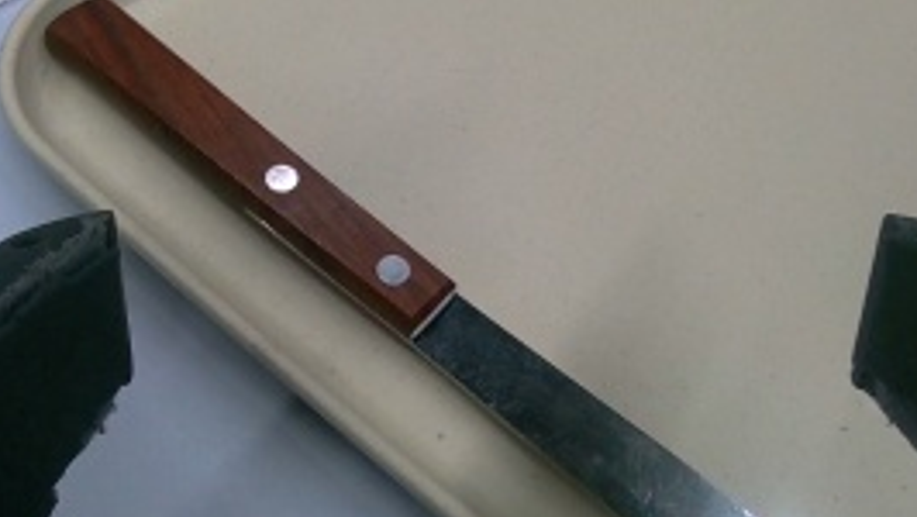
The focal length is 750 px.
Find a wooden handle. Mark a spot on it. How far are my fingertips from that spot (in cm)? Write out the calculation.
Where the fingertips would meet: at (487, 239), depth: about 11.4 cm
Wooden handle: at (98, 36), depth: about 15.2 cm
Forward = object depth - fingertip depth = 15.2 - 11.4 = 3.8 cm
Right of the fingertips: about -7.6 cm
Down from the fingertips: about -3.9 cm
Straight-line distance = sqrt(forward^2 + right^2 + down^2) = sqrt(3.8^2 + (-7.6)^2 + (-3.9)^2) = 9.3 cm
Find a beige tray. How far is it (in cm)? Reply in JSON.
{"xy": [653, 22], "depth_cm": 19.5}
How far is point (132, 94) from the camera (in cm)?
14.5
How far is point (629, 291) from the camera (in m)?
0.15
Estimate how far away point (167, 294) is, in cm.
13.8
